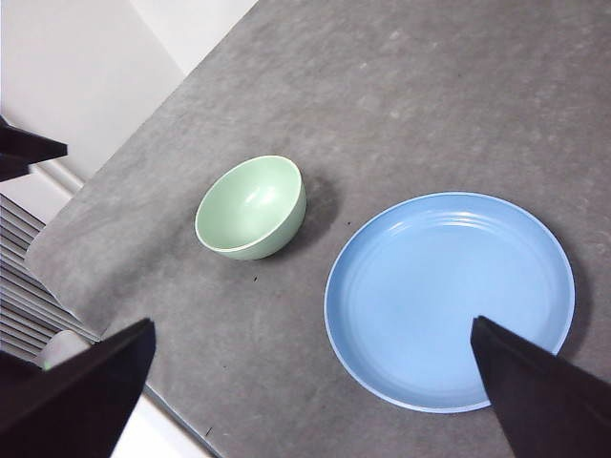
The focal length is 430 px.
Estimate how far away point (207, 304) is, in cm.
48.5
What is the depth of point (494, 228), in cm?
38.2
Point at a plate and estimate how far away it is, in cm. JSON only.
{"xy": [442, 260], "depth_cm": 39.3}
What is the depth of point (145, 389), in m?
0.454
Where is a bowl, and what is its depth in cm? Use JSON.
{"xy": [251, 212], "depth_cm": 54.2}
